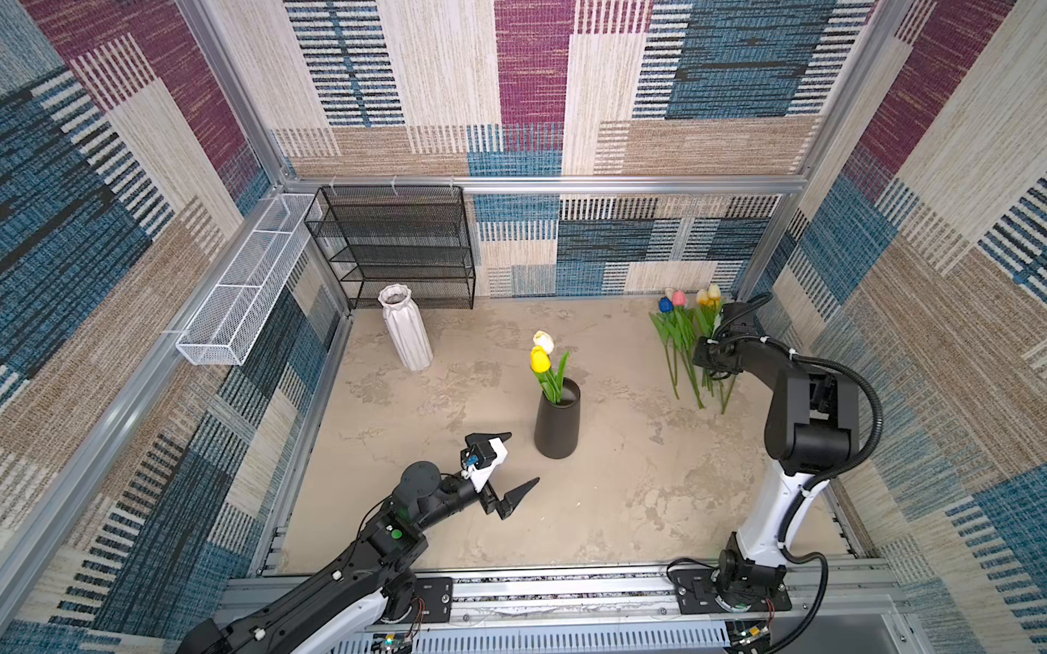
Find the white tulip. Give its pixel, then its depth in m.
(555, 383), 0.782 m
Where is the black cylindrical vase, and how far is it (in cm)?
(555, 430), 91.3 cm
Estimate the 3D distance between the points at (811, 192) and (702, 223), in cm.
24.5
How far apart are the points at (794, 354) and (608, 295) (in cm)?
69.4
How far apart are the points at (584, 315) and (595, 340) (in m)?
0.095
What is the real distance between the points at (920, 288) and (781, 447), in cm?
42.9
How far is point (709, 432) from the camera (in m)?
0.967
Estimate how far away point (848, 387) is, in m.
0.551
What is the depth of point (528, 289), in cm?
126.2
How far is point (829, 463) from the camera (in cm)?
54.6
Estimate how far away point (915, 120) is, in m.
0.712
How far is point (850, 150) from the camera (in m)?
0.855
